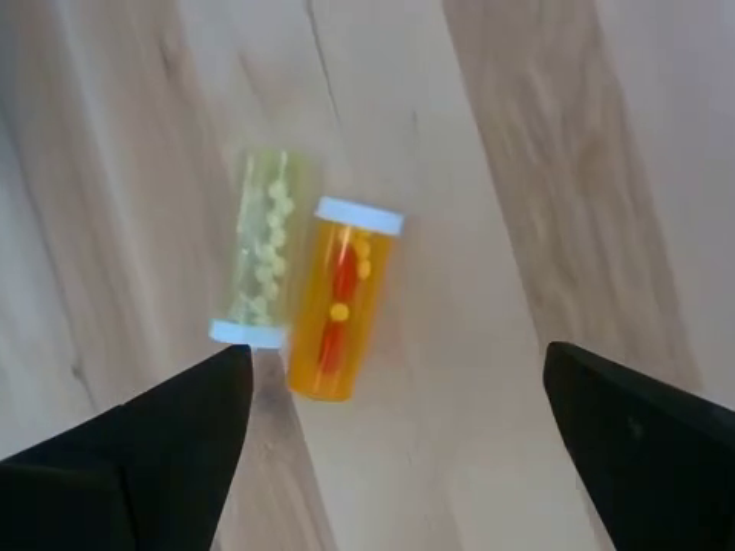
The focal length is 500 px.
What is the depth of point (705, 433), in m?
0.06
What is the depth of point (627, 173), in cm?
16.0
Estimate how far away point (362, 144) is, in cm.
17.1
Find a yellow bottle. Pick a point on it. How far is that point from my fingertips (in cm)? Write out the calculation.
Where the fingertips would meet: at (405, 367), depth ≈ 11.0 cm
Yellow bottle: at (357, 228), depth ≈ 14.9 cm
Ahead = object depth - fingertip depth = 14.9 - 11.0 = 3.9 cm
Right of the fingertips ≈ -1.1 cm
Down from the fingertips ≈ -3.5 cm
Distance = sqrt(ahead^2 + right^2 + down^2) = sqrt(3.9^2 + (-1.1)^2 + (-3.5)^2) = 5.4 cm
